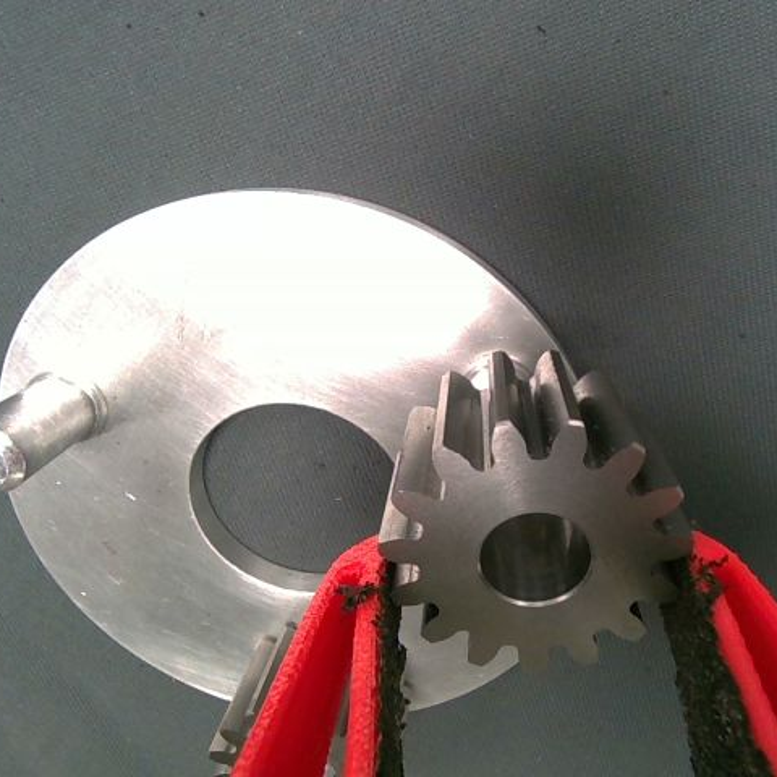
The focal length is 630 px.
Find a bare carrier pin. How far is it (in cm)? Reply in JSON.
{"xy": [25, 434], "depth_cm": 11.3}
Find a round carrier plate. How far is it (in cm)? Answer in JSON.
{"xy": [258, 389], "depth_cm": 12.9}
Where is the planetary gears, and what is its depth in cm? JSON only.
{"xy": [534, 544], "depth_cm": 9.0}
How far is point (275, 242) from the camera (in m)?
0.118
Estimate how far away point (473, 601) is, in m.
0.084
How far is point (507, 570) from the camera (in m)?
0.087
